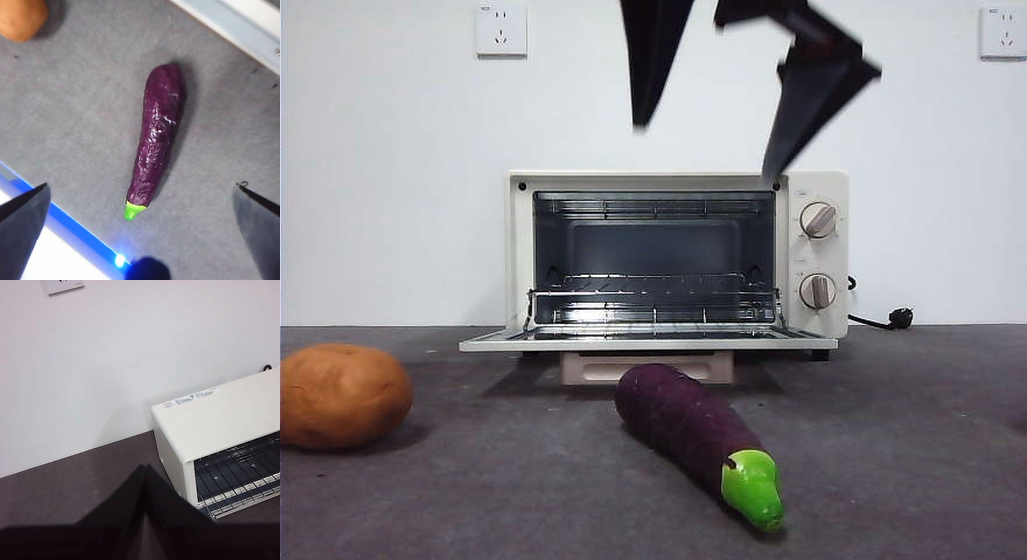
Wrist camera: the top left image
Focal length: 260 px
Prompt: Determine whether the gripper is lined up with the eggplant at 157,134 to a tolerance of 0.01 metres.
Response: No.

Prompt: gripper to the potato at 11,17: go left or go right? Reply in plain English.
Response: From the hand's current position, the potato at 11,17 is to the left.

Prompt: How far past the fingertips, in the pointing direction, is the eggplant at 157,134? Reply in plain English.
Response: The forward offset of the eggplant at 157,134 from the gripper's fingertips along the approach axis is 12.5 centimetres.

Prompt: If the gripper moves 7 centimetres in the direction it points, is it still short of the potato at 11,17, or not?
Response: Yes.

